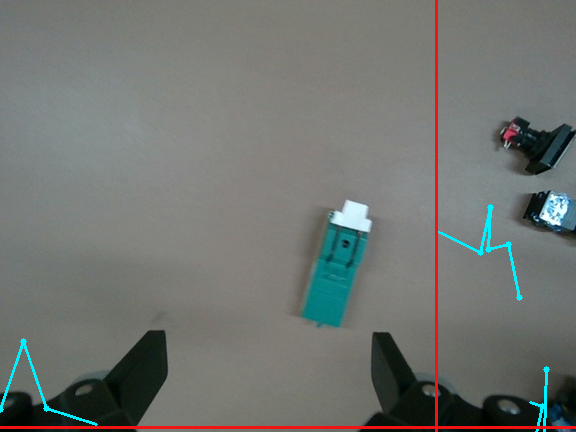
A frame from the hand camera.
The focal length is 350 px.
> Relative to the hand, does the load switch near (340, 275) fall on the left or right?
right
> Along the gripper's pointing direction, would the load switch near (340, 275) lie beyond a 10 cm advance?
yes
